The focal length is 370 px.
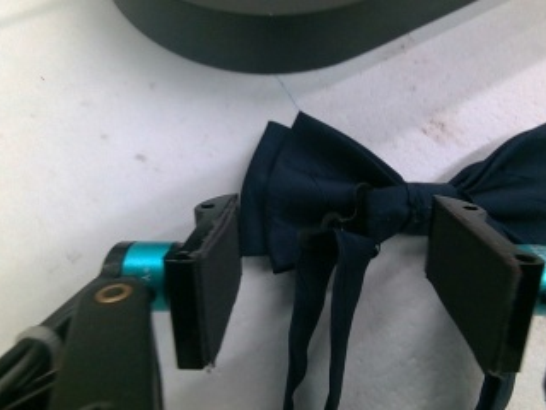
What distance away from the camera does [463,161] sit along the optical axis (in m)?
0.137

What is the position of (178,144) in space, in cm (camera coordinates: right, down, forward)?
(-3.5, -2.3, 14.1)

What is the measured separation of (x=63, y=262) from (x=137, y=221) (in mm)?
26

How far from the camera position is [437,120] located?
0.143 metres

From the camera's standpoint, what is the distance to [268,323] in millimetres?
121

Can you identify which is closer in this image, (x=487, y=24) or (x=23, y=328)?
(x=23, y=328)

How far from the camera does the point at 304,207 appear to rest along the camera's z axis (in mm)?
111

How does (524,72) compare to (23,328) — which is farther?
(524,72)

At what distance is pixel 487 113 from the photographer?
5.69 inches

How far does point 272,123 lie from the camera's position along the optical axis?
0.140 metres

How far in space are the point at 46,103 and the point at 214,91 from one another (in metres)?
0.063

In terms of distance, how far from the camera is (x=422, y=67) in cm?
15.2

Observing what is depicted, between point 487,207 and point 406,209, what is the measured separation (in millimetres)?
25

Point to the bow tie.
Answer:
[381, 200]

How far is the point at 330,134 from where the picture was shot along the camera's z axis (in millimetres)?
111

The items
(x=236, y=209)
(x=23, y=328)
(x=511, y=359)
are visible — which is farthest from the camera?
(x=23, y=328)

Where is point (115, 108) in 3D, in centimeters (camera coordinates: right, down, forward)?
(-6.0, -3.7, 14.6)

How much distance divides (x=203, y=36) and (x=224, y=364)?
113 mm
